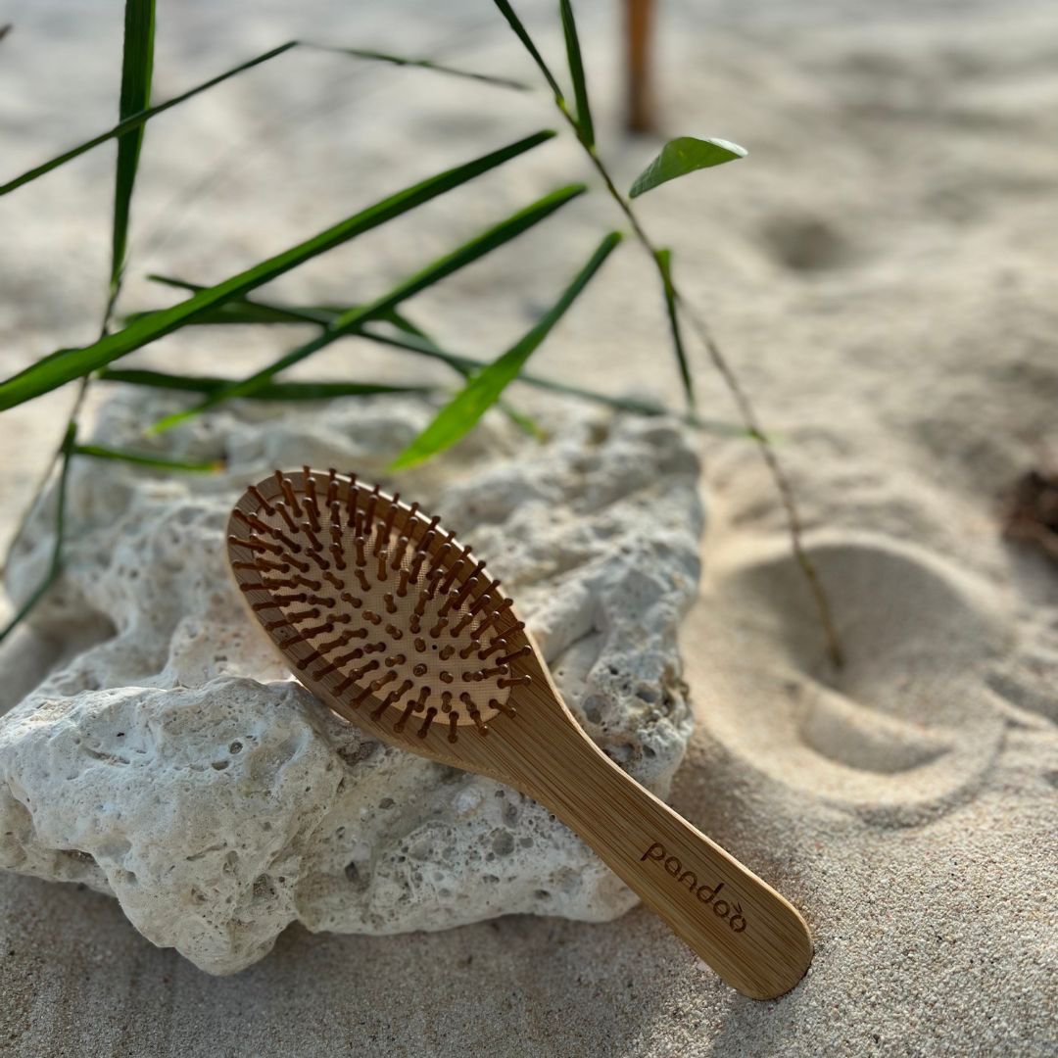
From where the picture was taken, the green leaf seen at (392,299) is about 52.9cm away.
The bamboo hair brush is at a depth of 49.1cm.
Of the surface at (143,796) and the surface at (331,451), the one sitting further away is the surface at (331,451).
In the real scene, the surface at (536,421) and the bamboo hair brush seen at (481,699) are separated by 19.0cm, point to point.
